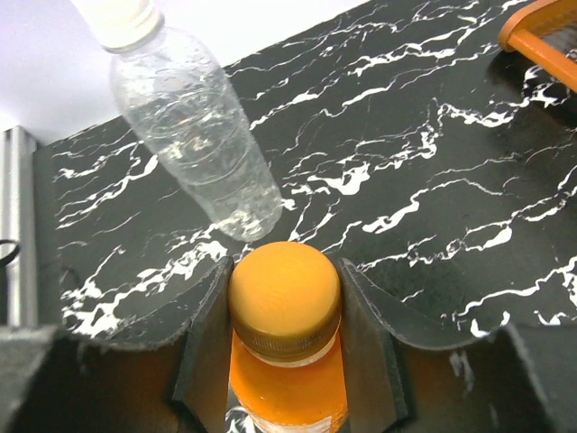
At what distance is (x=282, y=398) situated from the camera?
0.133m

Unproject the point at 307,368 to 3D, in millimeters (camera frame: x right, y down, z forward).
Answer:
(6, 56, 132)

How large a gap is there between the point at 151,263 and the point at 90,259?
0.222 feet

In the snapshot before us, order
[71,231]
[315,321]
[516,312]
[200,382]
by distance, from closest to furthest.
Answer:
1. [200,382]
2. [315,321]
3. [516,312]
4. [71,231]

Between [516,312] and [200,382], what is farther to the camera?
[516,312]

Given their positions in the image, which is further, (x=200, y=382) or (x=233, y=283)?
(x=233, y=283)

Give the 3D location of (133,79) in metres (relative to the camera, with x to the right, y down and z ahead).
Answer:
(-0.079, -0.070, 0.175)

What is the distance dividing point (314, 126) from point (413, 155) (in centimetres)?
10.6

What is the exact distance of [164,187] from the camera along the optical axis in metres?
0.369

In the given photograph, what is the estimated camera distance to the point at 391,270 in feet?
0.921

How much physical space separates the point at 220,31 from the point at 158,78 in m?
0.354

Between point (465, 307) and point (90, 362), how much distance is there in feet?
0.875

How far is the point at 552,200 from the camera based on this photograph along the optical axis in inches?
11.14

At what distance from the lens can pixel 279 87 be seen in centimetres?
40.9

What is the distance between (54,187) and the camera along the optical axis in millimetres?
401

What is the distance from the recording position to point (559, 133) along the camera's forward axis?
1.023 ft

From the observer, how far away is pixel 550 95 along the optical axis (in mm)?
334

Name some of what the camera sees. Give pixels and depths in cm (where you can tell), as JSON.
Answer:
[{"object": "clear bottle", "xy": [198, 135]}, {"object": "white cap", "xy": [122, 18], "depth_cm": 15.3}, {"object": "small orange bottle", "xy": [288, 397], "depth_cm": 13.3}]
